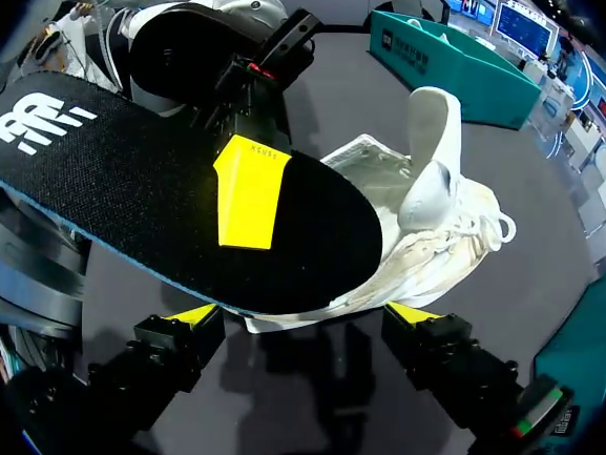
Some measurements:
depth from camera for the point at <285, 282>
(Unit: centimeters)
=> 8.7 cm
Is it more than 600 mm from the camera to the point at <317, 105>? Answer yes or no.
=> no
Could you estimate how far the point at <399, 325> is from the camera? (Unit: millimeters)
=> 95 mm
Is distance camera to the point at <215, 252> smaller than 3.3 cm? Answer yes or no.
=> no
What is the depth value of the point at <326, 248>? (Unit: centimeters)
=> 10.5 cm
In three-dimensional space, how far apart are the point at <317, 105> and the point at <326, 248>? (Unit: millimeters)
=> 313 mm
